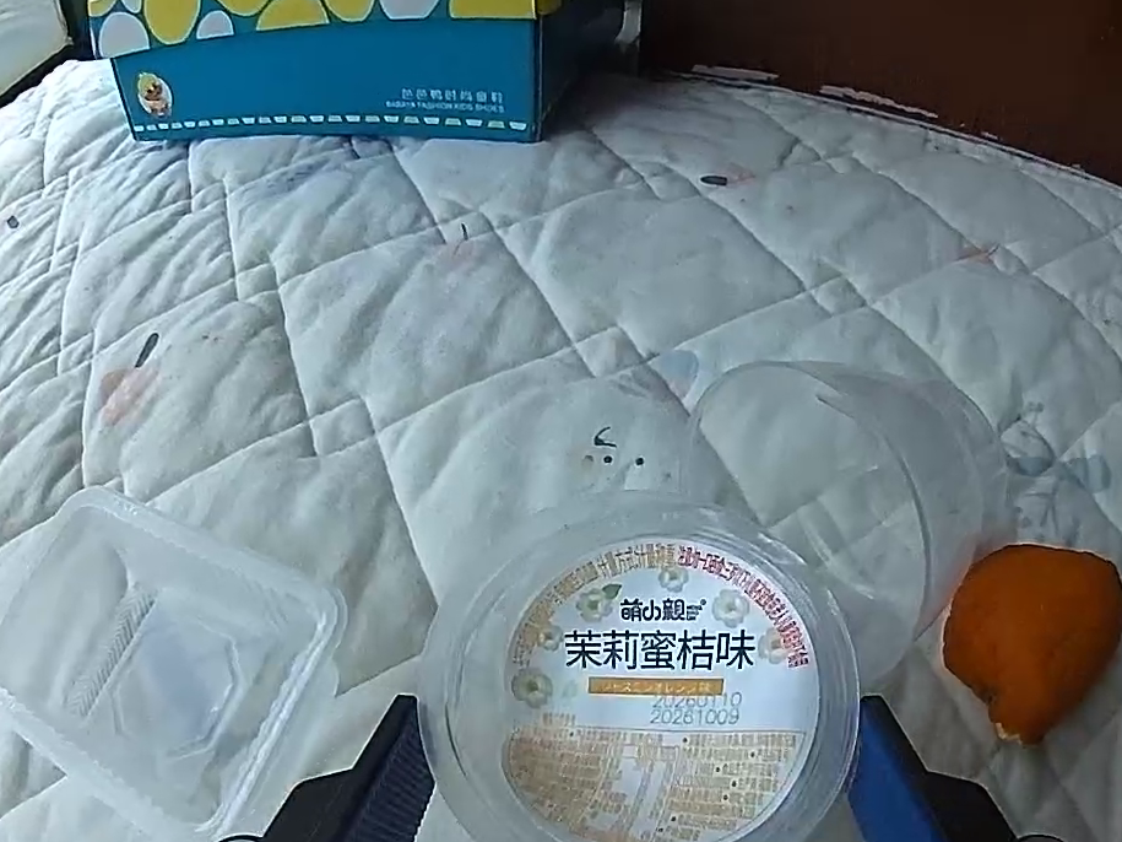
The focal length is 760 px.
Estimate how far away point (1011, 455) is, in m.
0.194
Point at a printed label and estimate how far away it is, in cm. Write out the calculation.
Location: (651, 707)
Edge pixels: (511, 694), (816, 706)
Size in pixels = √((816 - 511)² + (706 - 694)²) = 305 px
Physical size ≈ 5.1 cm
Depth = focal length × physical size / size in pixels = 760 × 5.1 / 305 = 12.7 cm
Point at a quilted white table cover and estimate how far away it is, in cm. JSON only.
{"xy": [511, 271], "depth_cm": 22.8}
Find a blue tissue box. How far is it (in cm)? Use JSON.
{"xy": [366, 32], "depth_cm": 23.0}
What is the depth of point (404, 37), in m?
0.231
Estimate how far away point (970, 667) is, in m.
0.153
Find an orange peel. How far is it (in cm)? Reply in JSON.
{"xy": [1036, 633], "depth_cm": 14.5}
